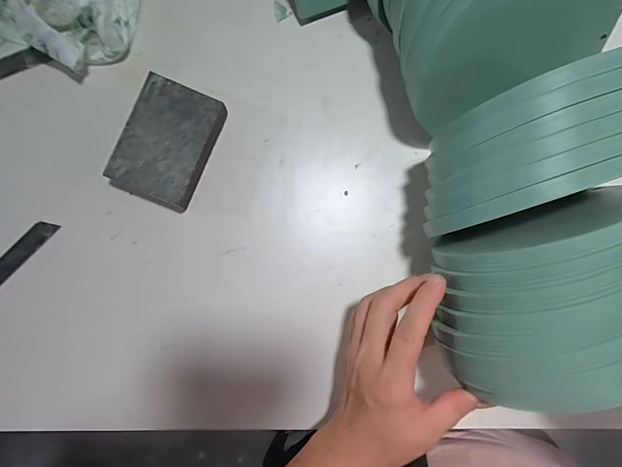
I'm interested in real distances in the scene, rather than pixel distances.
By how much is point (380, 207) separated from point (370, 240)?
3.3 centimetres

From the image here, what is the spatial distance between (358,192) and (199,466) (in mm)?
1237

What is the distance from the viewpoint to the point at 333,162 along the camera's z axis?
356 millimetres

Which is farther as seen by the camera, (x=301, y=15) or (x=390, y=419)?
(x=301, y=15)

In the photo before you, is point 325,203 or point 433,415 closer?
point 433,415

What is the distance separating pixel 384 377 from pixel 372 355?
0.061ft

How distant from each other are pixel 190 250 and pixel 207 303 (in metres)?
0.05

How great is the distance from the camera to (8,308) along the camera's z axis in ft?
1.17

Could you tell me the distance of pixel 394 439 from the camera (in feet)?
0.83

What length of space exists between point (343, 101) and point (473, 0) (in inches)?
5.56

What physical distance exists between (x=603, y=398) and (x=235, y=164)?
1.066 ft

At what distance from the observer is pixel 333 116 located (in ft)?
1.18

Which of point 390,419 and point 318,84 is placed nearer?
point 390,419

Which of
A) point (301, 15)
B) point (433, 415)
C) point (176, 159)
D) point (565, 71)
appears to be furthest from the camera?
point (301, 15)

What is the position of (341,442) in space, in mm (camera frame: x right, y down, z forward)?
(23, 153, 268)

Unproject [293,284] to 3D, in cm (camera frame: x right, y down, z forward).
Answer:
(-1.6, 4.9, 35.0)

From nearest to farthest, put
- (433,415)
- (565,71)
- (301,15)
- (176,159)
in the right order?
(565,71)
(433,415)
(176,159)
(301,15)

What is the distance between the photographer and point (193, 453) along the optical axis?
1208 mm

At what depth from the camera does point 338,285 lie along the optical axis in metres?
0.35

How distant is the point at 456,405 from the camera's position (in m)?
0.26

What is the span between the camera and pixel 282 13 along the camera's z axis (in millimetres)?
364

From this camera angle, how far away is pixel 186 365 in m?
0.33

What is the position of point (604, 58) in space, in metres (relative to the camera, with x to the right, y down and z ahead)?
(0.184, -0.109, 0.226)
